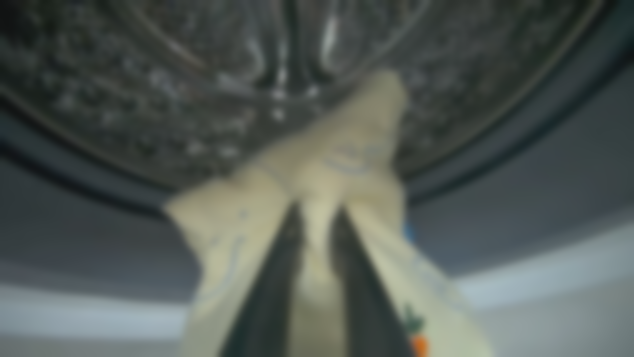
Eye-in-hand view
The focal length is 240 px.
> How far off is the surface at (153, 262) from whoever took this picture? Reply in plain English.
It's roughly 143 millimeters from the lens.
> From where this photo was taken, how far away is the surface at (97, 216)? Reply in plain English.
Roughly 128 millimeters.
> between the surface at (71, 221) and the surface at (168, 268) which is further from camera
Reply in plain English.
The surface at (168, 268) is farther.
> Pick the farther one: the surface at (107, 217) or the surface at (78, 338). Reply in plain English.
I'd go with the surface at (78, 338).
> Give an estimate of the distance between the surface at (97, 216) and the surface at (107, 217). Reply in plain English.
It comes to 4 millimeters.
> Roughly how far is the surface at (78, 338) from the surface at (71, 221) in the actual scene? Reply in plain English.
About 118 millimeters, straight-line.
